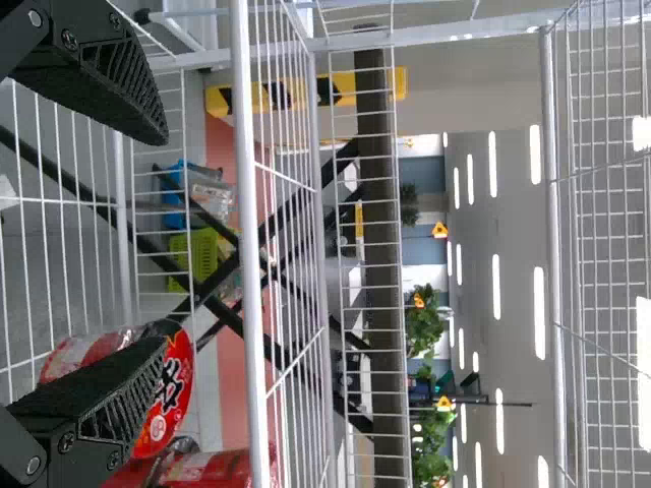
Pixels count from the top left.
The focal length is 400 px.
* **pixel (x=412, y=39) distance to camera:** 0.5 m.
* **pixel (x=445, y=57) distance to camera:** 1.4 m.
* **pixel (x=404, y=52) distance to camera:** 1.5 m.
